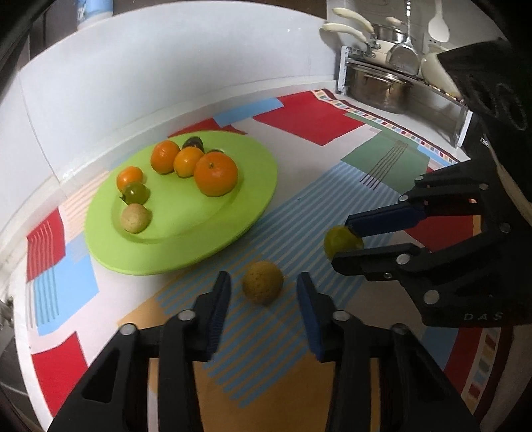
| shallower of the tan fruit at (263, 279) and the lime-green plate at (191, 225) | tan fruit |
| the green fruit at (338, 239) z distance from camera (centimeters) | 12.2 |
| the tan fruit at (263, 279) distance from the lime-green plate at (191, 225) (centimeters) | 8.7 |
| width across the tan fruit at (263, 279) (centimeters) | 2.4 |
